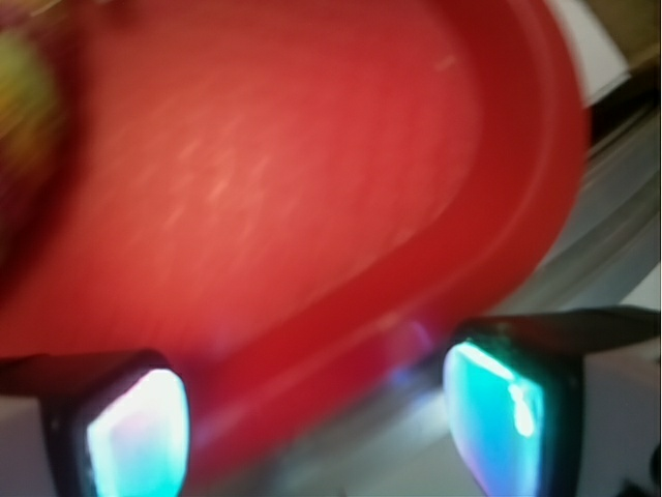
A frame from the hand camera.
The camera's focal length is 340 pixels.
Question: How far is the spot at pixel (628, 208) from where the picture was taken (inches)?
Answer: 4.0 in

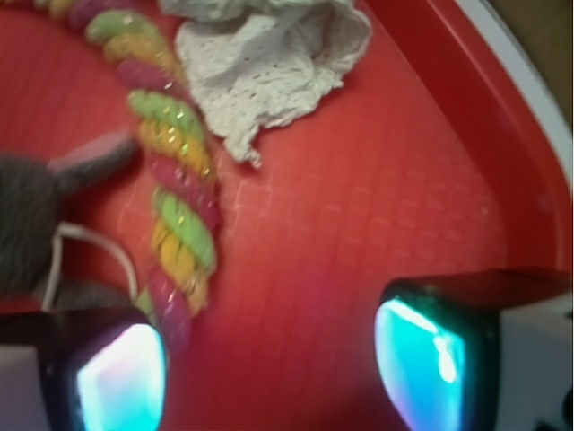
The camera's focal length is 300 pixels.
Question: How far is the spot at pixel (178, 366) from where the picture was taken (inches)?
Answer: 3.4 in

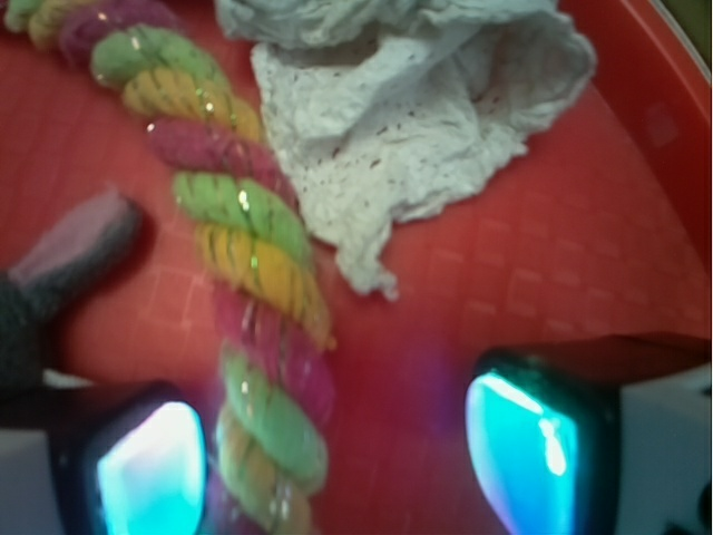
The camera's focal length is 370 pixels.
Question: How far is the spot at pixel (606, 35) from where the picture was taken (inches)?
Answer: 2.8 in

